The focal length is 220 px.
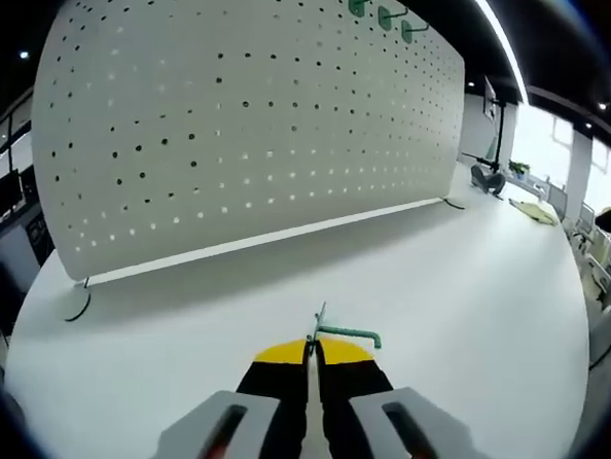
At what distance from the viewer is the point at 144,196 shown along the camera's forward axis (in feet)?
0.532

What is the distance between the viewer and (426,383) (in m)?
0.101

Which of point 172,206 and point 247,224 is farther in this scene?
point 247,224

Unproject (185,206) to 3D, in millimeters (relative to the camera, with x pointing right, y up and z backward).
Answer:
(-117, 23, -189)

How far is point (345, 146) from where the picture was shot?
25.0cm

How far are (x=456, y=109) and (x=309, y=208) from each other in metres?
0.405

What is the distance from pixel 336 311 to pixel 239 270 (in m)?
0.103

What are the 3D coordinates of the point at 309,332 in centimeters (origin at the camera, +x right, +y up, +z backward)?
(0.2, -7.5, -14.5)

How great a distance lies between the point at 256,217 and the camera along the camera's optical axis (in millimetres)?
235

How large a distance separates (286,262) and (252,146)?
12.2 centimetres

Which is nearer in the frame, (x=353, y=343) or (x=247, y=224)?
(x=353, y=343)

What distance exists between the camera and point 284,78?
0.585 ft

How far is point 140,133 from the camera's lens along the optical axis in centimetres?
13.6

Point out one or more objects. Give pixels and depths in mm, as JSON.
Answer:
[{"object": "green hook assembly", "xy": [358, 332], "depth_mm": 142}, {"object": "white pegboard", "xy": [242, 119], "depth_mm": 180}, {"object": "white table", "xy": [468, 294], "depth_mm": 173}]

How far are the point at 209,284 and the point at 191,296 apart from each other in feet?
0.071

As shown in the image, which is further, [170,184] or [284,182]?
[284,182]

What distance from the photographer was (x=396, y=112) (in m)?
0.263

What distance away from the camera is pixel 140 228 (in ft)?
0.560
